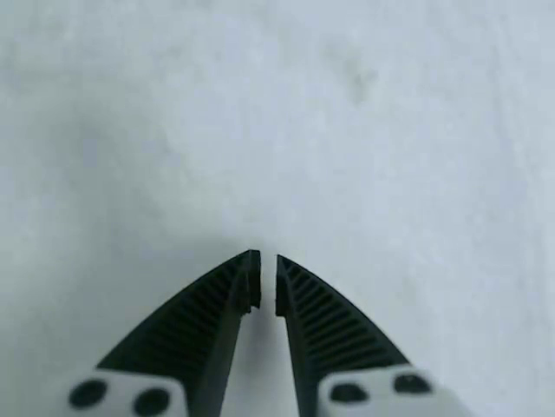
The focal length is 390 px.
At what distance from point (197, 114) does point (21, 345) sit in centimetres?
10.5

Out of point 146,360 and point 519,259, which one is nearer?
point 146,360

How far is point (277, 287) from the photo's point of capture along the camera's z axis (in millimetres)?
119

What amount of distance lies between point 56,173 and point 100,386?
0.326 feet

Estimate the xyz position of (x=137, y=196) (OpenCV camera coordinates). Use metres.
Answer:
(-0.054, -0.004, 0.143)

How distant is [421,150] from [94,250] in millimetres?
122

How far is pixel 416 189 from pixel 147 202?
0.314 ft

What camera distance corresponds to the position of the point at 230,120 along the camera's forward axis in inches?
5.64

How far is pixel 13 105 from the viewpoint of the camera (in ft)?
0.496

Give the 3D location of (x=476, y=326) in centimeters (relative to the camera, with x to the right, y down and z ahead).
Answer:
(6.2, 3.8, 12.9)

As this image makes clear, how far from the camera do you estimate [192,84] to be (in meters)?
0.146

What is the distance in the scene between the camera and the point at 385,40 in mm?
141

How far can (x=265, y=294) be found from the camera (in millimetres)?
136

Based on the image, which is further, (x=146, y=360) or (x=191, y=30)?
(x=191, y=30)

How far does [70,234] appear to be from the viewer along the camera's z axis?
0.144 metres

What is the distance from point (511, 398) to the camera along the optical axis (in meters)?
0.125

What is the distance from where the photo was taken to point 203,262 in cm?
13.9

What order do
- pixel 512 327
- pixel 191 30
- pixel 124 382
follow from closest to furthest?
pixel 124 382
pixel 512 327
pixel 191 30

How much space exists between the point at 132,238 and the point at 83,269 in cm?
2.1

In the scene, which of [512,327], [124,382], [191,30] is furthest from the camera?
[191,30]

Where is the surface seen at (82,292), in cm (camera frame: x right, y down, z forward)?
(-7.3, 3.0, 14.1)

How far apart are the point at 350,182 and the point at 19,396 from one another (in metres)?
0.141

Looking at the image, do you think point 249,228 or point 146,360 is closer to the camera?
point 146,360
